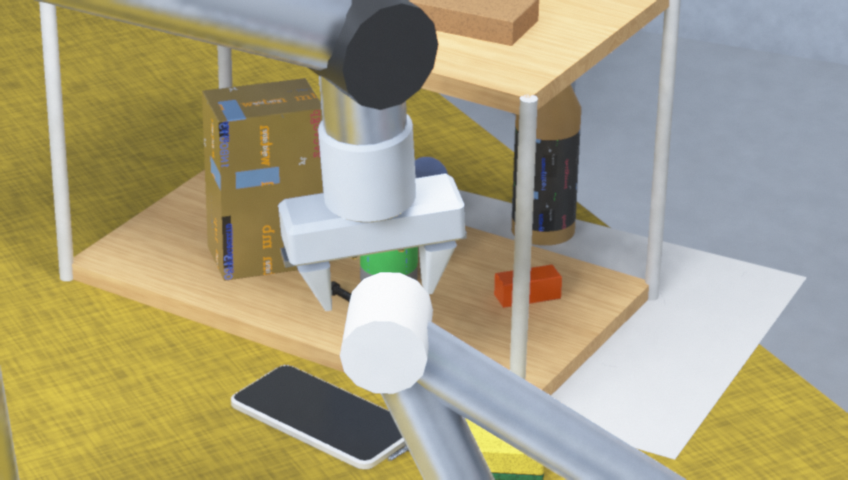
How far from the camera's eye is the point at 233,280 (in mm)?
2078

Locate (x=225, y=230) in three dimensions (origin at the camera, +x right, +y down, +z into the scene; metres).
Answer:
(-0.177, -0.008, 2.051)

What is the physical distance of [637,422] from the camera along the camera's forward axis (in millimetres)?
1916

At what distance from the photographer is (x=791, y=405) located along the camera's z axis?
6.371 feet

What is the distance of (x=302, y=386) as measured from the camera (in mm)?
1942

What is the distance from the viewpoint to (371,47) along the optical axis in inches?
60.05

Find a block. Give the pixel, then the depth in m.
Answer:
[540, 285], 2.043 m

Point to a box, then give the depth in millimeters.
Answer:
(257, 170), 2032 millimeters

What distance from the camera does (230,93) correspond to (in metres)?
2.046

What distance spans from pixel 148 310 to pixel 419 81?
0.583 meters

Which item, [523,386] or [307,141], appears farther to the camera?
[307,141]

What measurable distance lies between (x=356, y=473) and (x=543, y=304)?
0.289 metres

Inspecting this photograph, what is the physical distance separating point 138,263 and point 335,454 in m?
0.341

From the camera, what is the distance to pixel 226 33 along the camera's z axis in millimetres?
1479

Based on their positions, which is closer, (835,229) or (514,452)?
(514,452)

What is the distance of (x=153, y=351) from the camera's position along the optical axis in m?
2.002

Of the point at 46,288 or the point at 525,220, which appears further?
the point at 46,288

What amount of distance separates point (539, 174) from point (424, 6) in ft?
1.084

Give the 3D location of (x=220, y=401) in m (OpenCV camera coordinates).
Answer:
(-0.171, 0.136, 1.935)
